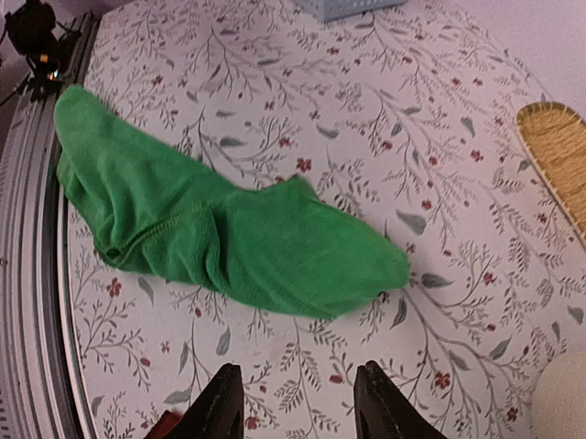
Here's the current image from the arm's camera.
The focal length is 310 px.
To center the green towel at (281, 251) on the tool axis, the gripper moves 1.2 cm left and 5.2 cm down.
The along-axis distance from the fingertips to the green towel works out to 16.5 cm.
